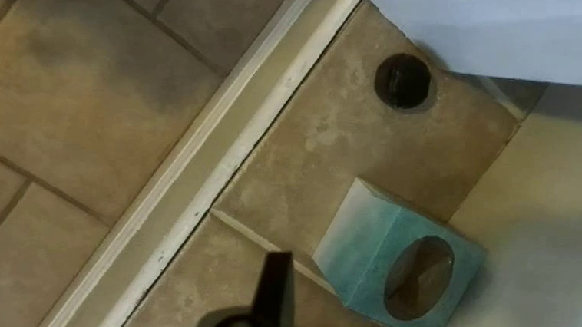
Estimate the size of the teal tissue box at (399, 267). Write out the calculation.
Physical span ≈ 16.2 cm
Edges: (328, 229), (459, 300)
Apparent span = √((459 − 328)² + (300 − 229)²) = 149 px
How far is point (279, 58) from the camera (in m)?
0.686
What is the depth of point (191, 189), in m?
0.644
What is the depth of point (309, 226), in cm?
64.0
